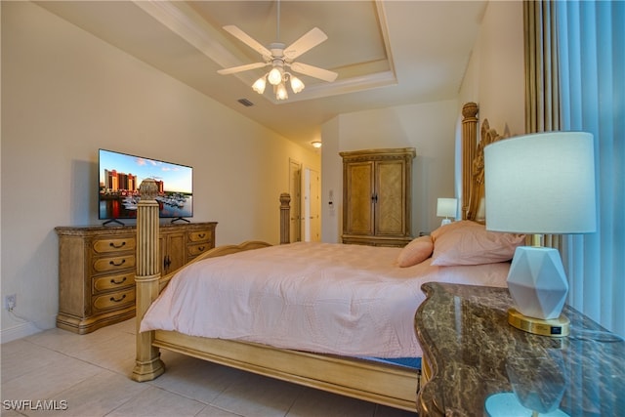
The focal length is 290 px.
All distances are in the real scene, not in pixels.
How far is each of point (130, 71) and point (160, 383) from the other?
3.21 metres

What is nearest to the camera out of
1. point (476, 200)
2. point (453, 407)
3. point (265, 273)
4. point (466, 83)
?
point (453, 407)

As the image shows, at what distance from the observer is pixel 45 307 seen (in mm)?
2586

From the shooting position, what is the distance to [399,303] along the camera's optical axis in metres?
1.30

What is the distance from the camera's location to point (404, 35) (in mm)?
2822

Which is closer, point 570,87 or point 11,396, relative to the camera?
point 570,87

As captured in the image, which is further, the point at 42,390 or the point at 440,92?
the point at 440,92

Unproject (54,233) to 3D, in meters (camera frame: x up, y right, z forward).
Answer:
(-0.23, -2.36, 2.64)

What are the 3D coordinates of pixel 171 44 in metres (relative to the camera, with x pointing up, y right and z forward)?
(1.72, -1.48, 3.03)

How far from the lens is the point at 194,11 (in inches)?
114

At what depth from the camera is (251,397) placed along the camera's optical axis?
5.63ft

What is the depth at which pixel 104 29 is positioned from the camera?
9.21 feet

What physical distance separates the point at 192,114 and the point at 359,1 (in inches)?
104

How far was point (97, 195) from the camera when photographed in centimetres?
295

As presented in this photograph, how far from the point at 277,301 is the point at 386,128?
13.2ft

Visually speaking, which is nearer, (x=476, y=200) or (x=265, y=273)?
(x=265, y=273)

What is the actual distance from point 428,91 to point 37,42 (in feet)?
14.2

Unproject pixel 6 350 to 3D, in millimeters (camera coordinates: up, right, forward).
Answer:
(-1084, -2344, 2217)

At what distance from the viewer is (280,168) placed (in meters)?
6.50

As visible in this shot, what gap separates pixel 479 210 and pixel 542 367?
5.78 ft

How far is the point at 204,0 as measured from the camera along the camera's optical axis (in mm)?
2725

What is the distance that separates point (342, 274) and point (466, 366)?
100 cm

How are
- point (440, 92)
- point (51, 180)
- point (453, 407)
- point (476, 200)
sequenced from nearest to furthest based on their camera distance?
point (453, 407) → point (476, 200) → point (51, 180) → point (440, 92)
